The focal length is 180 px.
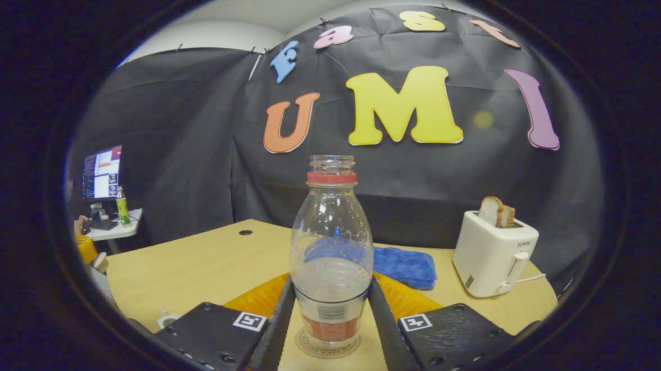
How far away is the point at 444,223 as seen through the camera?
0.45 m

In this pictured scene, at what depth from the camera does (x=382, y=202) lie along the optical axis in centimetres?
53.5

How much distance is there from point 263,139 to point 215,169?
0.43 metres

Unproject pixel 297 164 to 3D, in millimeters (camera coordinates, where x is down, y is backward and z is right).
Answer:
(-101, -737, -139)

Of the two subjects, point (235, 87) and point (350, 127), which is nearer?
point (350, 127)

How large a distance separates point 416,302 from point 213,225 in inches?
48.05

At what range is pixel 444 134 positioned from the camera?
41.9 cm

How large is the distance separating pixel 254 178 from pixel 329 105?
563 mm

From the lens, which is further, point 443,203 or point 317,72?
point 317,72

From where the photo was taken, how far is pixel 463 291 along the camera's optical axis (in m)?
0.24

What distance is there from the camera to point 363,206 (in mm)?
569

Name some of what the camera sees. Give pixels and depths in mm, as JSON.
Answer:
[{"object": "upright bottle", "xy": [331, 252], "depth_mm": 96}]

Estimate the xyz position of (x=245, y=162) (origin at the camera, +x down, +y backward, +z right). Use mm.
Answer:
(-157, -959, -494)

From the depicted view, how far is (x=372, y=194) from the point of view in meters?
0.55

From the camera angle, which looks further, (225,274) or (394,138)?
(394,138)

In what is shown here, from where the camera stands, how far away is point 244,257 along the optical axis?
445 mm

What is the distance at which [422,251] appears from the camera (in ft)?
1.54

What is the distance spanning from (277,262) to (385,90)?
0.70 metres
